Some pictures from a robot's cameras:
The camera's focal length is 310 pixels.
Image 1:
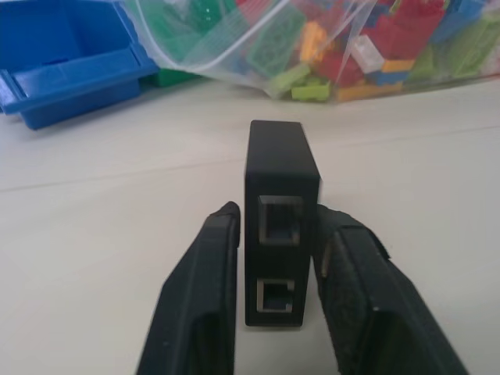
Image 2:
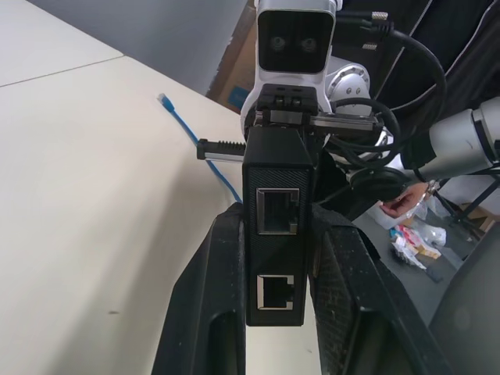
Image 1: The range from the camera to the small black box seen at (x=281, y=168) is 8cm.
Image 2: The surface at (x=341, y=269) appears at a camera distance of 6cm.
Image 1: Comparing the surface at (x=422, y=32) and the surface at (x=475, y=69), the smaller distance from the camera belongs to the surface at (x=422, y=32).
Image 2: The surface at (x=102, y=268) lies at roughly 23cm from the camera.
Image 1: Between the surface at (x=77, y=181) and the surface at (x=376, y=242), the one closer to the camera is the surface at (x=376, y=242).
